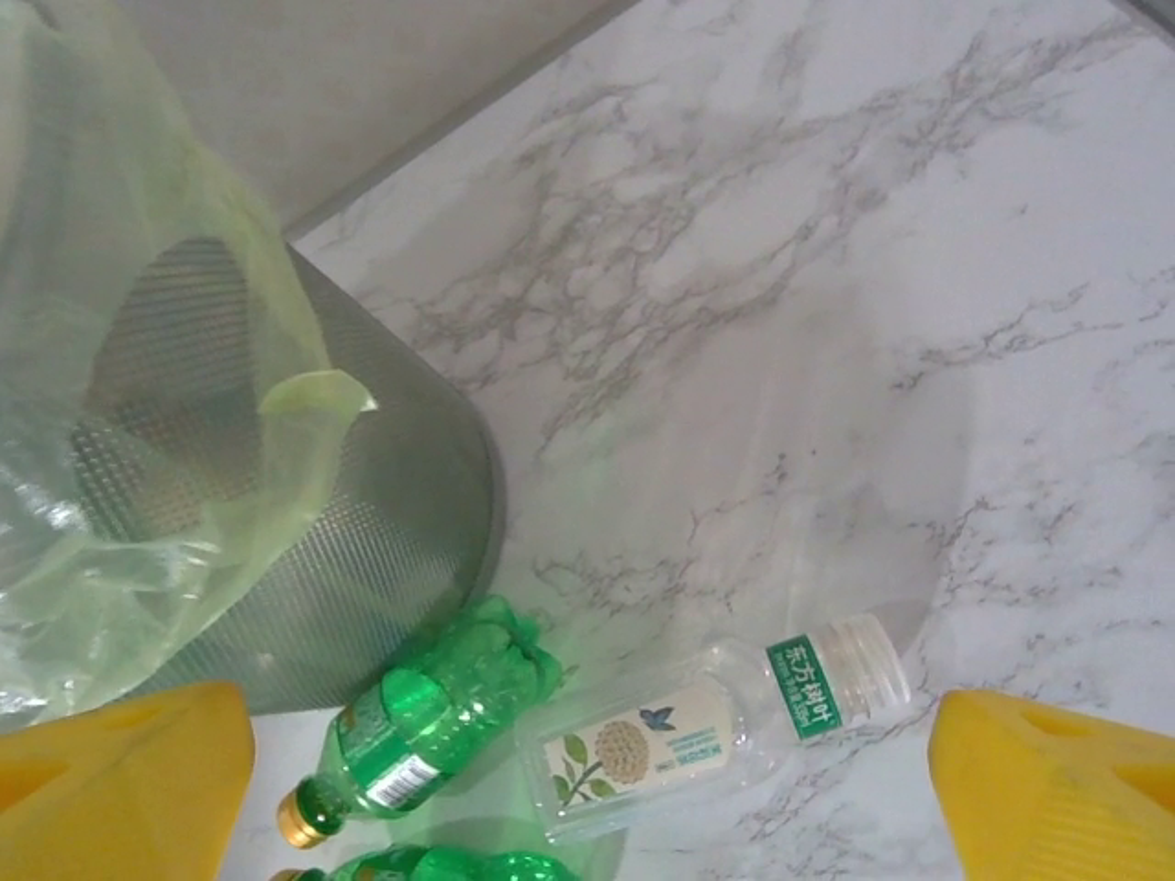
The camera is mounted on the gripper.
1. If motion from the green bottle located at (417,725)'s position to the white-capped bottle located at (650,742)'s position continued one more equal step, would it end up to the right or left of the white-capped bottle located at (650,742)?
right
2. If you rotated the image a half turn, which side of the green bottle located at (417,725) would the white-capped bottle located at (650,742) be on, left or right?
left
